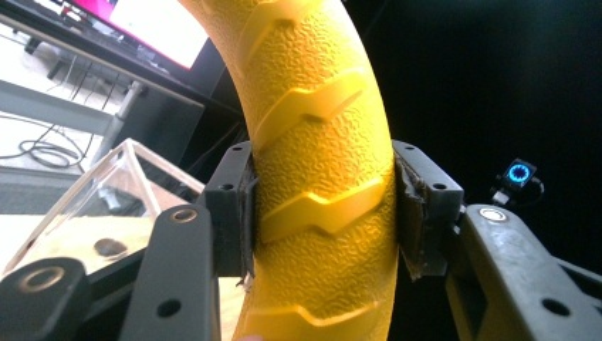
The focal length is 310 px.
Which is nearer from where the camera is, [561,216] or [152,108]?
[561,216]

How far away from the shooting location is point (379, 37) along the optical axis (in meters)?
1.319

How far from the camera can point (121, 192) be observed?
31.8 cm

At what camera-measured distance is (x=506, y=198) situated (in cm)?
104.6

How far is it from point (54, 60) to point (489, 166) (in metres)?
2.255

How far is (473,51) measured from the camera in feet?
3.703

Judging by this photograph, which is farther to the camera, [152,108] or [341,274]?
[152,108]

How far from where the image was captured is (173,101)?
6.081 feet

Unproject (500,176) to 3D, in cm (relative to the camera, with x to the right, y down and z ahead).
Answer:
(69.1, 2.1, 106.1)

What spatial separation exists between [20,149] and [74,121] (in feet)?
1.060

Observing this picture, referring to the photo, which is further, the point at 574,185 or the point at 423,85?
the point at 423,85

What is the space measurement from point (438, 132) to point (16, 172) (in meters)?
1.905

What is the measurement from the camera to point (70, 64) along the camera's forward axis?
1.727 metres

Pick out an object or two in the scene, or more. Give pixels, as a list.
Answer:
- small blue ring light (520,172)

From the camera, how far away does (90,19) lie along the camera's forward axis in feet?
4.727

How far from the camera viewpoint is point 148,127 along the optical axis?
196.1 centimetres

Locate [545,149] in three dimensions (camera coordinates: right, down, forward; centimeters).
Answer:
(80.6, -6.9, 100.6)

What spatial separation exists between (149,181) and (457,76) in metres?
1.158
